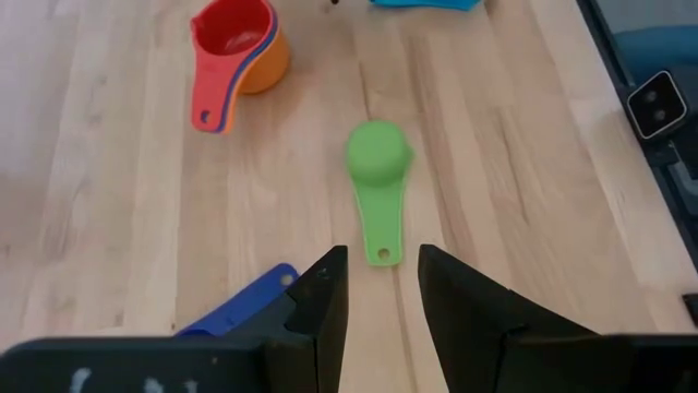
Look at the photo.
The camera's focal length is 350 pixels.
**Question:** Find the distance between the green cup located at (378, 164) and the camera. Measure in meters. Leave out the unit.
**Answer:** 0.304

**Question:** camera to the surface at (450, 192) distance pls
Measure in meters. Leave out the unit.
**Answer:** 0.316

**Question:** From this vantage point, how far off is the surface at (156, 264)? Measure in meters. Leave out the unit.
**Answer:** 0.318

